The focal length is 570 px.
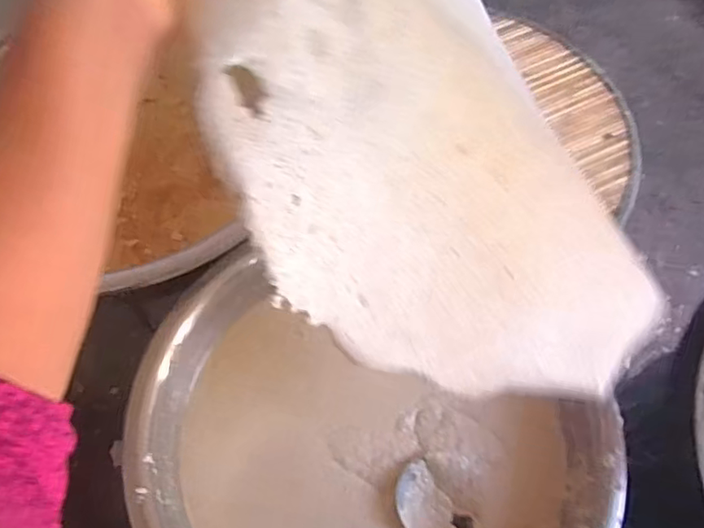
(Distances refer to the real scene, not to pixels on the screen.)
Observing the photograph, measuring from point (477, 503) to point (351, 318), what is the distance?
0.45 meters

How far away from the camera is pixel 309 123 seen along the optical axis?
328mm

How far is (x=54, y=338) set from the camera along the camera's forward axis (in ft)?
0.83

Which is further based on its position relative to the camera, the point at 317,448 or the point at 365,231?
the point at 317,448

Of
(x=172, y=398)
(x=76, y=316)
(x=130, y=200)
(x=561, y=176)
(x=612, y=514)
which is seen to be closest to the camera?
(x=76, y=316)

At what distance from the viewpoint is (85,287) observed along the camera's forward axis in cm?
26.9

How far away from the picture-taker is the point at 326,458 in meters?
0.69

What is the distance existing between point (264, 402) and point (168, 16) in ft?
1.66

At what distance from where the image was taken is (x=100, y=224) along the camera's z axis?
0.28 metres

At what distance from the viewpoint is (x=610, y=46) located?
1906mm

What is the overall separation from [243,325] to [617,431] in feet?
1.57

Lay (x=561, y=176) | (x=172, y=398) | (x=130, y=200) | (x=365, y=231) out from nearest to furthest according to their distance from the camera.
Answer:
(x=365, y=231) → (x=561, y=176) → (x=172, y=398) → (x=130, y=200)

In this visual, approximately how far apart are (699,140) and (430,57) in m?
1.67

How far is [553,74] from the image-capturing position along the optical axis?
1108 mm

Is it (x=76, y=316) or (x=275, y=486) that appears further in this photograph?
(x=275, y=486)

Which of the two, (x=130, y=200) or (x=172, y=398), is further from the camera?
(x=130, y=200)

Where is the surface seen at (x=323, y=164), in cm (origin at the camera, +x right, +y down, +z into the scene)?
(-1.7, -5.5, 33.4)

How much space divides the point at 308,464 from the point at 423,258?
416mm

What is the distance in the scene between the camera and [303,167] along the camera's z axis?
0.32m

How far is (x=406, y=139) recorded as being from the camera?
37.2 cm

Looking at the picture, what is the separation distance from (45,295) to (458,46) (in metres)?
0.34

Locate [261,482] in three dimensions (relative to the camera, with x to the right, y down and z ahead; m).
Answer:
(-0.113, 0.272, 0.676)

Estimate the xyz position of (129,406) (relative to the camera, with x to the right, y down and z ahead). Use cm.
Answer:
(-25.0, 16.1, 62.2)
